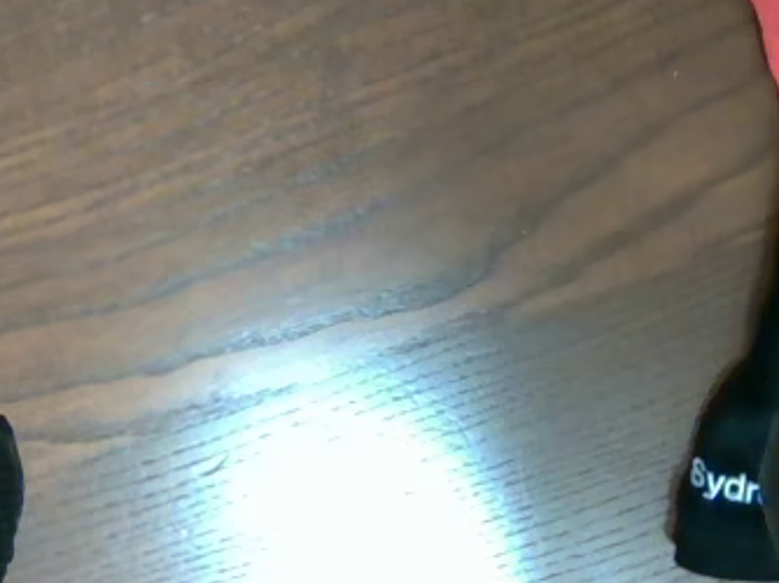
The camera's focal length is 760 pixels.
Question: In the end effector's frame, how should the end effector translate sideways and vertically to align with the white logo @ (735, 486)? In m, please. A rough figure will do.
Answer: Right: 0.12 m and down: 0.12 m.

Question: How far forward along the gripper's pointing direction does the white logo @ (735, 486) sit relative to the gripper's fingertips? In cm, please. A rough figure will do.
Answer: Approximately 12 cm.

